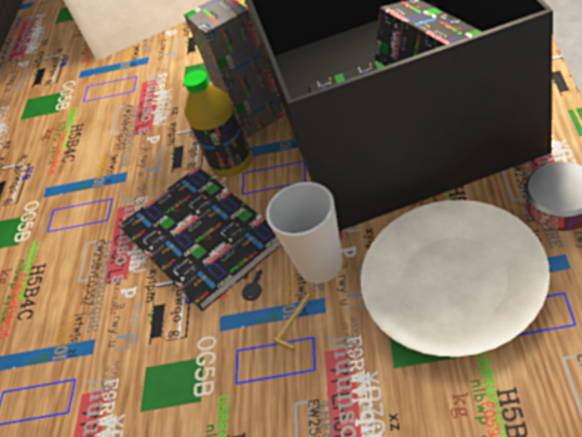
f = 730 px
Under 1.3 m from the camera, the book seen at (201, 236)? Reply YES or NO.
YES

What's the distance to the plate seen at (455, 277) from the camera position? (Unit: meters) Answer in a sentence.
The picture puts the plate seen at (455, 277) at a depth of 0.822 m.

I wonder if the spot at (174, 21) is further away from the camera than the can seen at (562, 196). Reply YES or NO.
YES

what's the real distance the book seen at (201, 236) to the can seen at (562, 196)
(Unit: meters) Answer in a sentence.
Taking depth into account, the book seen at (201, 236) and the can seen at (562, 196) are 0.446 m apart.

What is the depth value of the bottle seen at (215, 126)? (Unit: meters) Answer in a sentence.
The camera's distance to the bottle seen at (215, 126) comes out to 0.955 m.

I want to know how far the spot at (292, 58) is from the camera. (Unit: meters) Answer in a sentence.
The camera sees the spot at (292, 58) at a depth of 1.162 m.

